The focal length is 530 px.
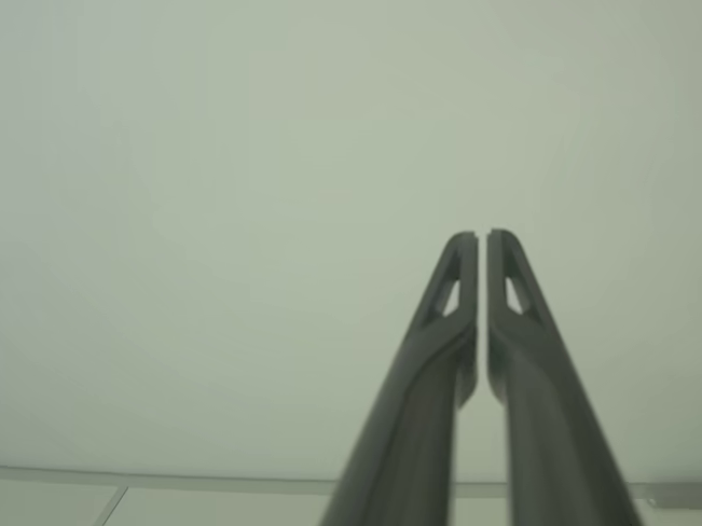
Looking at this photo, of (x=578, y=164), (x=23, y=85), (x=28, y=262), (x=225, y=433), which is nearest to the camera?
(x=578, y=164)

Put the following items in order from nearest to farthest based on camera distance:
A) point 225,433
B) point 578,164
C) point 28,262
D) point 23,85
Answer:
1. point 578,164
2. point 23,85
3. point 28,262
4. point 225,433

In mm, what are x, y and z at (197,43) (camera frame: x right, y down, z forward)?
(-182, -269, 705)

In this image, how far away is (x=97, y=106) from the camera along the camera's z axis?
0.780 meters

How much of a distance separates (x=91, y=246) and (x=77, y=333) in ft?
0.652

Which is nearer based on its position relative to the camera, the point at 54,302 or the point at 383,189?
the point at 383,189

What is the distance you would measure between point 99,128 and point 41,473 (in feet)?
2.846

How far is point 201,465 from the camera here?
1160mm

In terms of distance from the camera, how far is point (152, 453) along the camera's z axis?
117.0 cm

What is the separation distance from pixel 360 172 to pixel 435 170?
0.339ft

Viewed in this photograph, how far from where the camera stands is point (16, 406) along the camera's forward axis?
118.0 cm

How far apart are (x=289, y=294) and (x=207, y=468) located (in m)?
0.498

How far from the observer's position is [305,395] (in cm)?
99.8

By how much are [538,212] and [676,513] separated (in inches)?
25.91

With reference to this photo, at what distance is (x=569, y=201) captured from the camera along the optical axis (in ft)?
2.318

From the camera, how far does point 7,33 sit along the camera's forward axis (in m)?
0.754

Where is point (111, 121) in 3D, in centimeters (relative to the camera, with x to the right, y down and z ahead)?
(-31.2, -18.9, 78.9)

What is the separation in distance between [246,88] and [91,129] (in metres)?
0.234

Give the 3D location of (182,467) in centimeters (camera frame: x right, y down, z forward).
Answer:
(-33.8, 42.1, 117.6)

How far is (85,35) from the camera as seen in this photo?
72.8 cm

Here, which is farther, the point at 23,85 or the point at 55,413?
the point at 55,413

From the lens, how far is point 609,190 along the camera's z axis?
26.95 inches

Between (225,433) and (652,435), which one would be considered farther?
(225,433)
